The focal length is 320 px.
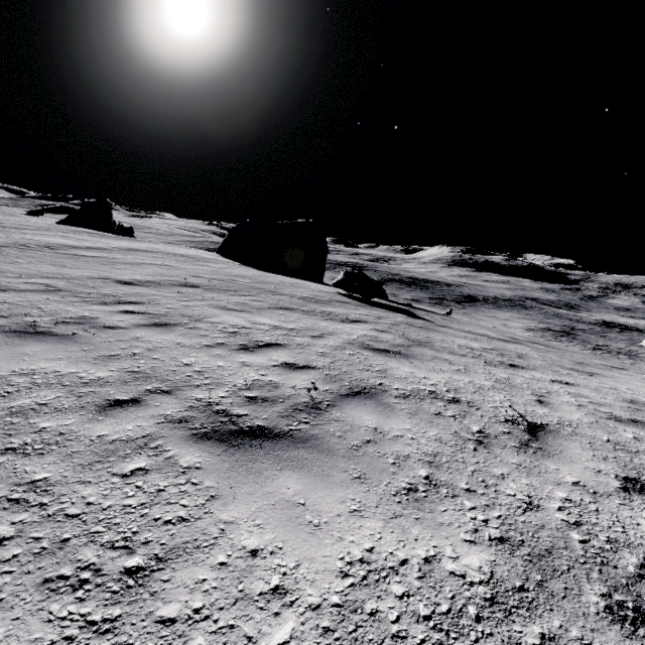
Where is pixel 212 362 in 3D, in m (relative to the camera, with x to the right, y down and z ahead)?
(-1.60, 0.58, 4.67)

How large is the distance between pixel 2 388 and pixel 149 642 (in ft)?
10.5

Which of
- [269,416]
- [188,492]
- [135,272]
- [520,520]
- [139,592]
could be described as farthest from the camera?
[135,272]

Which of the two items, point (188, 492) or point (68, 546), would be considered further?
point (188, 492)

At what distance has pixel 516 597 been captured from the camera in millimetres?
1844

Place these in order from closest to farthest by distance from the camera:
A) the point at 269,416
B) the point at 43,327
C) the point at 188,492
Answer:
the point at 188,492 < the point at 269,416 < the point at 43,327

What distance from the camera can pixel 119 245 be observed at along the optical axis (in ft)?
80.5

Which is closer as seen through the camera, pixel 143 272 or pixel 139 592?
pixel 139 592

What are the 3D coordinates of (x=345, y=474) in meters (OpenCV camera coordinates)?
(0.19, 1.28, 2.72)

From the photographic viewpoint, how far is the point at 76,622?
1.45 m

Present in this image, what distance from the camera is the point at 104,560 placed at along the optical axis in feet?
5.69

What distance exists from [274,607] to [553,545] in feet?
6.48

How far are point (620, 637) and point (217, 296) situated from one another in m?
9.99

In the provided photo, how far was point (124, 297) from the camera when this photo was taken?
318 inches

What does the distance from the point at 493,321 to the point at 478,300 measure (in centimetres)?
2192

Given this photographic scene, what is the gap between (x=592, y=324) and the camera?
67.9m

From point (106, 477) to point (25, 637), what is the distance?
1019 mm

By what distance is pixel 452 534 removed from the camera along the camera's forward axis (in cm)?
224

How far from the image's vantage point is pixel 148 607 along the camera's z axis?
154 centimetres

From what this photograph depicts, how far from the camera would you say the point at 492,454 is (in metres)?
3.35

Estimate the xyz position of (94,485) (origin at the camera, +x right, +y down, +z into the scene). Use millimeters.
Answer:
(-1583, 1129, 2236)

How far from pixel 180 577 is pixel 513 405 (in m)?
4.62

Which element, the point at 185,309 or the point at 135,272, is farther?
the point at 135,272
